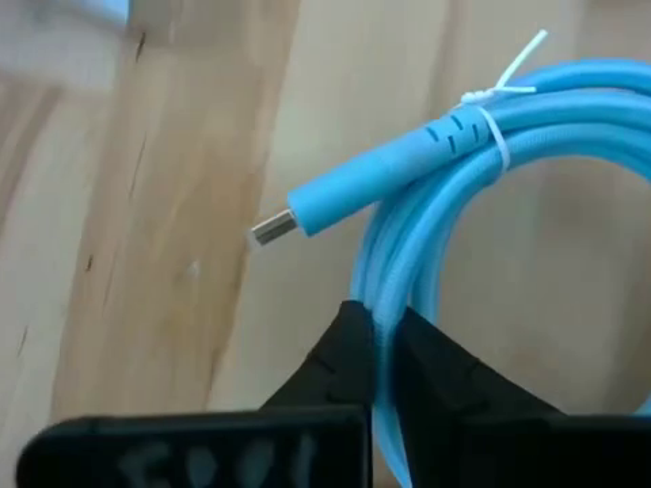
How much farther the surface at (575, 174) is than the surface at (406, 267) from the camera: 5.4cm.
With the surface at (387, 182) set to zero depth, the surface at (402, 31) sits at 4.1cm.
From where the picture was taken, the surface at (430, 92) is about 13.6cm away.
The scene depth at the surface at (560, 300) is 15.2cm.
